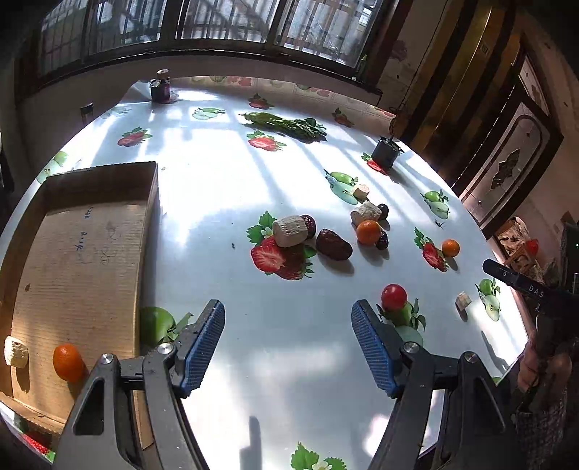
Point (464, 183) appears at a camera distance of 187.7 centimeters.
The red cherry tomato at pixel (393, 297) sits 21.6 centimeters from the camera.
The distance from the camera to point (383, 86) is 109.4 centimeters.
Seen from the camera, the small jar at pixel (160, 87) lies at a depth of 41.5 centimeters.
